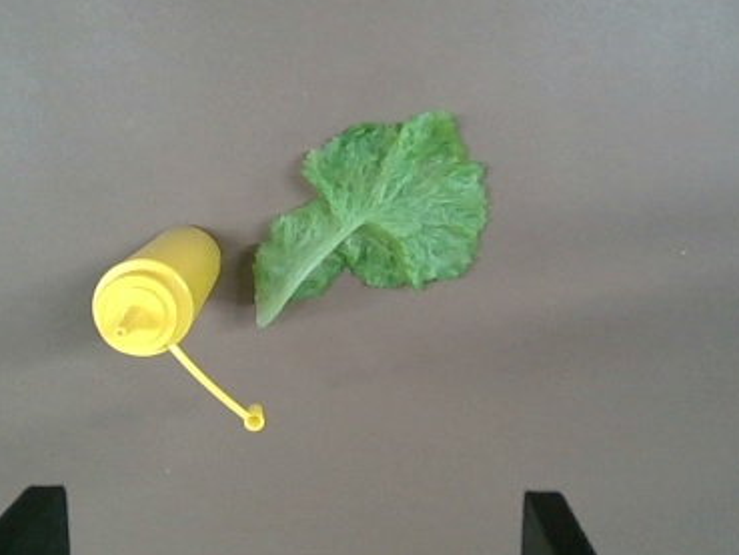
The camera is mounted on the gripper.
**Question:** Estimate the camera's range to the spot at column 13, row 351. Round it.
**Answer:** 20 inches

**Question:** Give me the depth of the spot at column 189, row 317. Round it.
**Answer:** 15 inches

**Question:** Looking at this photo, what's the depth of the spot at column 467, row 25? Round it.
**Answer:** 19 inches

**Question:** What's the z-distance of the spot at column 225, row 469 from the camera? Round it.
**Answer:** 21 inches

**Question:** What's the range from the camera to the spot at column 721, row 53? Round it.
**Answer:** 20 inches

